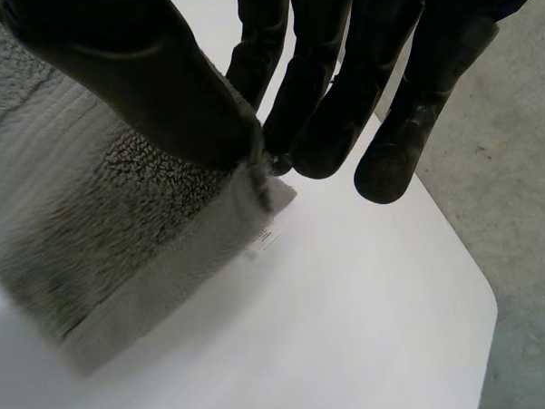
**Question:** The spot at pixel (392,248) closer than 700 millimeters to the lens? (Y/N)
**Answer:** Y

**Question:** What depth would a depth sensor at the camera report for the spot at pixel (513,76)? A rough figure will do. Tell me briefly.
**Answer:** Looks like 507 millimeters.

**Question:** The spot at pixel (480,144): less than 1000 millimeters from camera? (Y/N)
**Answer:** Y

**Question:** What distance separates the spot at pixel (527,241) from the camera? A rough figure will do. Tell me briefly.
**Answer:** Looks like 562 millimeters.

